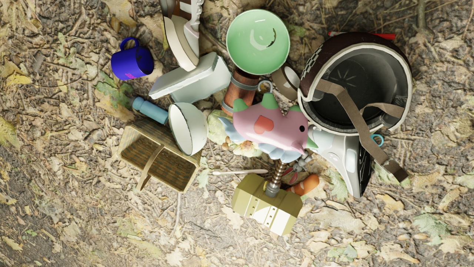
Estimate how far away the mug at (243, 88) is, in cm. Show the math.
Edges: (251, 74), (231, 115)
Physical size parallel to the image plane ~ 12.0 cm
Apparent size = sqrt((251 - 231)**2 + (115 - 74)**2) = 46 px
Focal length ~ 340 px
Distance from the camera = focal length * physical size / apparent size = 340 * 12.0 / 46 = 88.7 cm
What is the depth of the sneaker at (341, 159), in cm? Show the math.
Edges: (309, 125), (365, 187)
Physical size parallel to the image plane ~ 22.1 cm
Apparent size = sqrt((365 - 309)**2 + (187 - 125)**2) = 84 px
Distance from the camera = focal length * physical size / apparent size = 340 * 22.1 / 84 = 89.5 cm
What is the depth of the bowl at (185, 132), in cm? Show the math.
Edges: (188, 102), (188, 155)
Physical size parallel to the image plane ~ 14.8 cm
Apparent size = 155 - 102 = 53 px
Distance from the camera = focal length * physical size / apparent size = 340 * 14.8 / 53 = 94.9 cm
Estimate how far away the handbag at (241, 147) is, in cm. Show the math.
Edges: (212, 110), (258, 156)
Physical size parallel to the image plane ~ 17.9 cm
Apparent size = sqrt((258 - 212)**2 + (156 - 110)**2) = 65 px
Distance from the camera = focal length * physical size / apparent size = 340 * 17.9 / 65 = 93.6 cm
